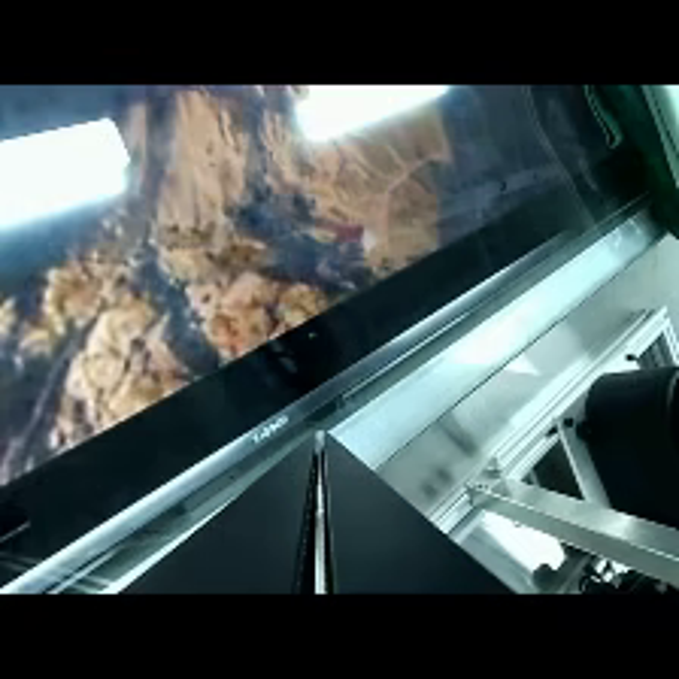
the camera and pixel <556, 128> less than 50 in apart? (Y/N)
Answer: Y
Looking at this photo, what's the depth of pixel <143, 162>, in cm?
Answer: 39.8 cm
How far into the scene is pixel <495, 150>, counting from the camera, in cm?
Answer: 61.2 cm
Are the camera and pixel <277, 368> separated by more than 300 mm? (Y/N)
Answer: Y
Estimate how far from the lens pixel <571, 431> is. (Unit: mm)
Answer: 597 mm
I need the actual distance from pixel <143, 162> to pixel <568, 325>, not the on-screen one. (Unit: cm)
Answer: 41.8 cm
